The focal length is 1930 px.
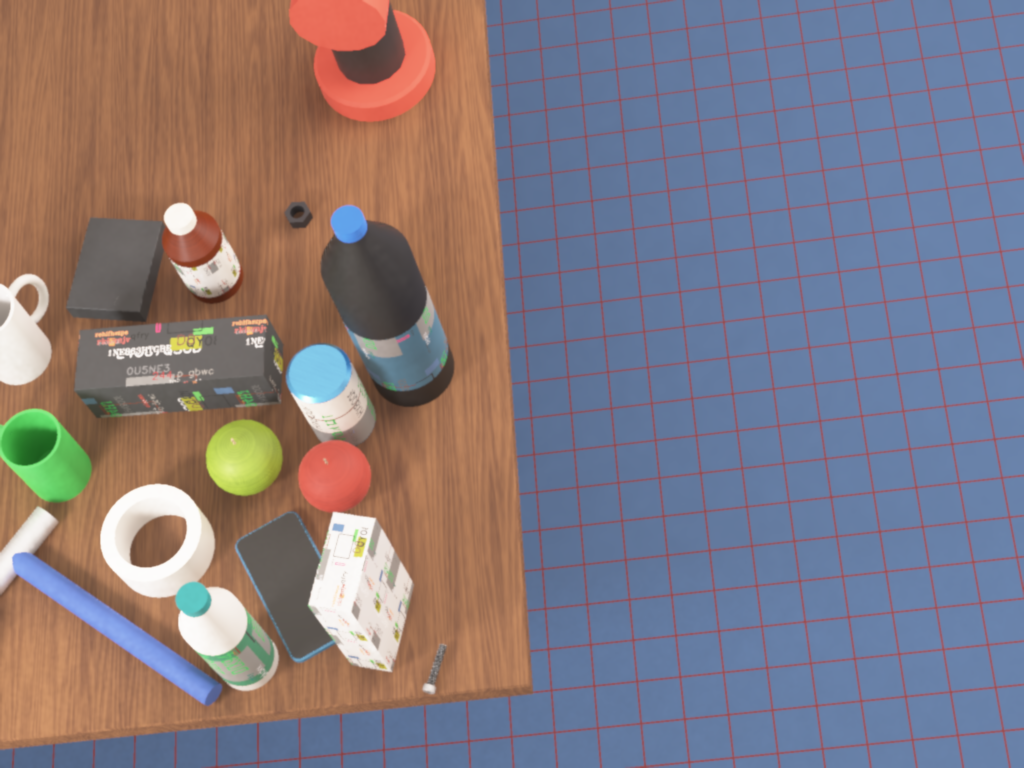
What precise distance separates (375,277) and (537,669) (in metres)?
0.97

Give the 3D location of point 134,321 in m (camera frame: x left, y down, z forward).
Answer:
(0.411, -0.068, 2.096)

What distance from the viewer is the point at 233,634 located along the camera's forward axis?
177.6 centimetres

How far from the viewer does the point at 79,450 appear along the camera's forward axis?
2.00m

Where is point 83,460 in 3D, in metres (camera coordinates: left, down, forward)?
(0.446, 0.080, 2.003)

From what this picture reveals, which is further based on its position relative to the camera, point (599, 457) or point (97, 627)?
point (599, 457)

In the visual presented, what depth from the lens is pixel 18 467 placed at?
1935mm

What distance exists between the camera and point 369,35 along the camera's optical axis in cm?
202.8

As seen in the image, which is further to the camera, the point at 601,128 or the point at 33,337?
the point at 601,128

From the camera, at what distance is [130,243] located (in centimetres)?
211.0

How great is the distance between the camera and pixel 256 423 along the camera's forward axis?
195.6 centimetres

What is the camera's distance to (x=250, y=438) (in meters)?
1.94

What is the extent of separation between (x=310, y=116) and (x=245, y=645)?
26.04 inches

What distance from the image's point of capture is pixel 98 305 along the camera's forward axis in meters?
2.08

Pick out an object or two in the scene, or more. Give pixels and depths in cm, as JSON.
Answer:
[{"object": "bottle", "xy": [386, 309], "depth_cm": 181.2}, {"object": "hammer", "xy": [96, 610], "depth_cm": 192.7}]

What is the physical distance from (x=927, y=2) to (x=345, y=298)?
1.51m

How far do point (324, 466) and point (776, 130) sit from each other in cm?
125.2
